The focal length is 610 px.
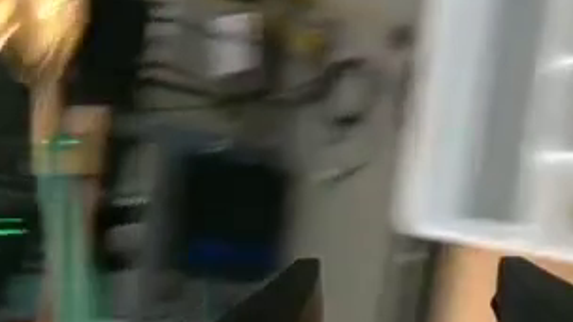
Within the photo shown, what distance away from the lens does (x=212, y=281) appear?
2.52 m

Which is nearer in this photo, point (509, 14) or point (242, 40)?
point (509, 14)

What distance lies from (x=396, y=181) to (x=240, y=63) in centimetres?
128.6

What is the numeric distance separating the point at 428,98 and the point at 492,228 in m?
0.12

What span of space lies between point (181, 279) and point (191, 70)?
48.21 inches

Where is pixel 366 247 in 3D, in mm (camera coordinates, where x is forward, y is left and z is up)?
(2093, -281, -302)

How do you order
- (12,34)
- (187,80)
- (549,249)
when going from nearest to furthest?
(12,34) < (549,249) < (187,80)

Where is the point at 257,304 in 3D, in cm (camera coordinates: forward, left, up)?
(8.6, 0.4, -2.0)

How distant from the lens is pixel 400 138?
204.0cm

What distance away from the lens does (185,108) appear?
10.477ft

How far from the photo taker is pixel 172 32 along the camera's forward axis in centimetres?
325.8

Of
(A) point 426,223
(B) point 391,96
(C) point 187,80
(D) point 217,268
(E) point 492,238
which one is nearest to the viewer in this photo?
(E) point 492,238

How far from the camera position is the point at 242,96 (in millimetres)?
3173

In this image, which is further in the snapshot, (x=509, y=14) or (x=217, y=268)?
(x=217, y=268)

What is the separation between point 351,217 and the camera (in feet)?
7.29

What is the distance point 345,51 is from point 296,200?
26.18 inches

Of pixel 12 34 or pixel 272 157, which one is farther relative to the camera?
pixel 272 157

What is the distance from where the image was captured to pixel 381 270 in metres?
1.98

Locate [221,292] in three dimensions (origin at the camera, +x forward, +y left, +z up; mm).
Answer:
(2925, 300, -628)

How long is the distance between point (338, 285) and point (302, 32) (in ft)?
4.04

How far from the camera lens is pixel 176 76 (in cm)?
320.8

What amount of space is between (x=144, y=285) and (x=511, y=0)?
228.7 cm

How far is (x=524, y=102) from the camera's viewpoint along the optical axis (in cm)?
43.7
